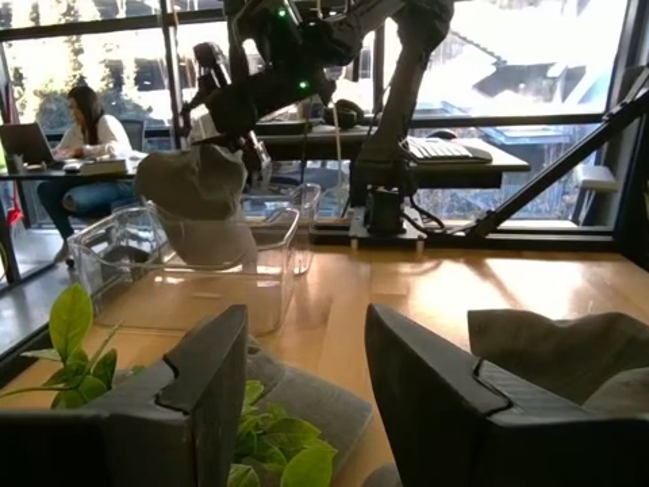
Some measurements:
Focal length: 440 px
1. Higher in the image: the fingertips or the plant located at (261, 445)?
the fingertips
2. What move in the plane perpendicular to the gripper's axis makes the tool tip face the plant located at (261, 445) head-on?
1.5 cm to the left, then 11.5 cm down
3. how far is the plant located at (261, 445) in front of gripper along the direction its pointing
7.8 cm
